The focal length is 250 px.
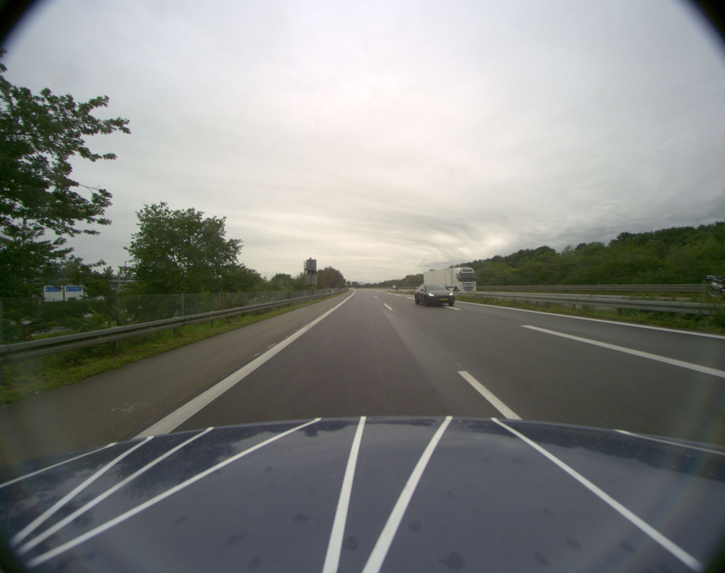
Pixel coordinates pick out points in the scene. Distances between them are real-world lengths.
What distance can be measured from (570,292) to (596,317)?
75.7ft

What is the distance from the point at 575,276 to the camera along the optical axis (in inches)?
1203

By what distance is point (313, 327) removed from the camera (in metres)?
10.7

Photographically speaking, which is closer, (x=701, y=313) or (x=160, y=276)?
(x=701, y=313)

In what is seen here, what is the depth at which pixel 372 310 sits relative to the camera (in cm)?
1676

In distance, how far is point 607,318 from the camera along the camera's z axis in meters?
9.57

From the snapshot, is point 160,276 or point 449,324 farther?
point 160,276

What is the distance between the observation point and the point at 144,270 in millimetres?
20757

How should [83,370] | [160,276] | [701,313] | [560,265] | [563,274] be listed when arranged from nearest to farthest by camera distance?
[83,370], [701,313], [160,276], [563,274], [560,265]

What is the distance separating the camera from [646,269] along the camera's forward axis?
83.2ft

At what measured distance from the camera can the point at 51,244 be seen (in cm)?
1308

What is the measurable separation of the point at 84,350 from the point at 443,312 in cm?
1388

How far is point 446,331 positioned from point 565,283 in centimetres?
3197

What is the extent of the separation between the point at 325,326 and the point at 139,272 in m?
19.0

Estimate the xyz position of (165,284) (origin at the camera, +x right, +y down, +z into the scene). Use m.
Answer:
(-15.91, -0.38, 20.40)

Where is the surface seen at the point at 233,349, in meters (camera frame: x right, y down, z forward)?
(-3.75, 1.72, 7.34)

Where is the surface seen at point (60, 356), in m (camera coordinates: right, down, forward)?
(-5.75, 1.28, 4.83)

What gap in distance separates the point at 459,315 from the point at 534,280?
30.9 m

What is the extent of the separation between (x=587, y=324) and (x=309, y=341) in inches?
383

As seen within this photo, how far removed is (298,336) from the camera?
350 inches

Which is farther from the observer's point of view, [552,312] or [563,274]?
[563,274]

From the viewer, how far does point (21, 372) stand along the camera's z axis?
15.9 ft

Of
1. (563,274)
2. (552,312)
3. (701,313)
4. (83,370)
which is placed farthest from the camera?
(563,274)
